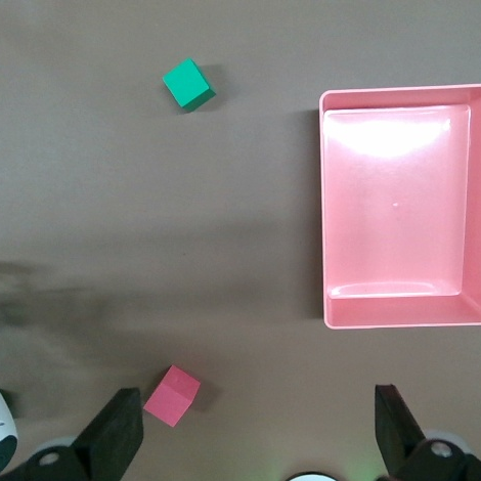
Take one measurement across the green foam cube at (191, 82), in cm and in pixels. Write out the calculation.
Physical size ≈ 4.9 cm
Edges: (174, 95), (202, 76)
Apparent size = √((202 − 174)² + (95 − 76)²) = 34 px
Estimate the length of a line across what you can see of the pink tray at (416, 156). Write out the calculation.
Physical size ≈ 32.6 cm
Edges: (416, 87), (420, 324)
Apparent size = √((420 − 416)² + (324 − 87)²) = 237 px
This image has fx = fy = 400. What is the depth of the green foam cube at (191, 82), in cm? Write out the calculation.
Distance from the camera = focal length × physical size ÷ apparent size = 400 × 4.9 ÷ 34 = 57.6 cm
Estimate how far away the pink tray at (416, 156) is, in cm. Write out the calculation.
Distance from the camera = focal length × physical size ÷ apparent size = 400 × 32.6 ÷ 237 = 55.0 cm
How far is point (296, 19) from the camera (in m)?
0.571
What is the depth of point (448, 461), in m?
0.099
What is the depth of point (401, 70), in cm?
58.0
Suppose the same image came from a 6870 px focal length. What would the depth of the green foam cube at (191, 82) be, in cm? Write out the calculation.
Distance from the camera = focal length × physical size ÷ apparent size = 6870 × 4.9 ÷ 34 = 990.1 cm
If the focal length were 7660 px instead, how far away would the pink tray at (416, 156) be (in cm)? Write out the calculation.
Distance from the camera = focal length × physical size ÷ apparent size = 7660 × 32.6 ÷ 237 = 1053.7 cm
